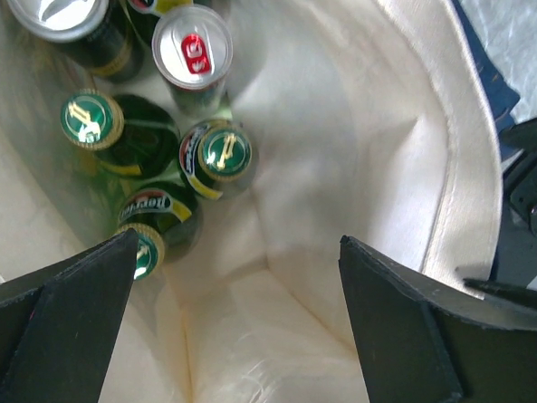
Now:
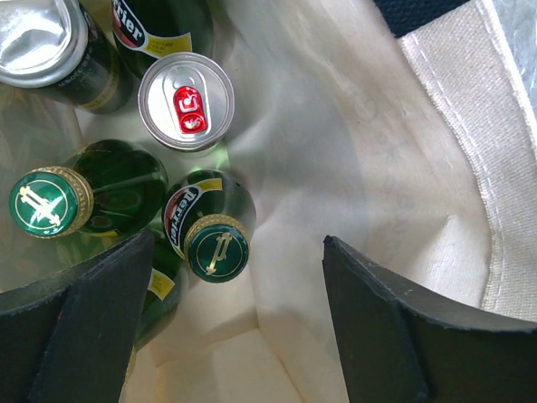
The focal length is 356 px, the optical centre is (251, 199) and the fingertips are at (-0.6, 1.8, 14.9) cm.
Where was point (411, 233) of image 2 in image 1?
[389, 140]
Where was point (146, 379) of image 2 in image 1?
[171, 320]
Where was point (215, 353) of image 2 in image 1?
[233, 289]
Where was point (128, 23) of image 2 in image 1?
out of view
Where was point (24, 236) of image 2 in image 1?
[64, 173]
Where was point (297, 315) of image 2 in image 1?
[302, 246]
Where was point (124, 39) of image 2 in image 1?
[136, 2]
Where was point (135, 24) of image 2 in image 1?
out of view
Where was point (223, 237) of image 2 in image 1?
[229, 139]
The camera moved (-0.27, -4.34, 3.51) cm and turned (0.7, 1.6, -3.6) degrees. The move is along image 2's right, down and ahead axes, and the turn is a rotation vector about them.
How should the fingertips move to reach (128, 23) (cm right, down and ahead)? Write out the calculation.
Match in image 1: out of view, so can't triangulate
Estimated depth: about 18.9 cm
Right of the camera = (x - centre x) * depth / focal length = (128 - 251) * 18.9 / 356 = -6.5 cm
Down from the camera = (y - centre y) * depth / focal length = (23 - 199) * 18.9 / 356 = -9.3 cm
Offset = (right, down, depth) - fingertips = (-6.5, -9.3, 18.9) - (-0.6, 1.8, 14.9) = (-5.9, -11.1, 4.0) cm
Between the fingers? no
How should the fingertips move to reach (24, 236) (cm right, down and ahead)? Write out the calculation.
Match in image 1: (64, 173)
Lens distortion: small
Without the rotation = (64, 173) rotated by (-0.7, -1.6, 3.6) degrees = (53, 165)
Parallax in y = 165 - 236 = -71 px
Pixels from centre = 165 - 199 = -34 px
Depth = (focal length * move down - pixels from centre * move ahead) / parallax = (356 * (-4.34) - (-34) * 3.51) / (-71) = (-1545.04 - (-119.34)) / (-71) = -1425.7 / (-71) = 20.1 cm
Right of the camera: about -13.0 cm
Down from the camera: about 2.1 cm
Offset = (right, down, depth) - fingertips = (-13.0, 2.1, 20.1) - (-0.6, 1.8, 14.9) = (-12.4, 0.3, 5.2) cm
Between the fingers? no
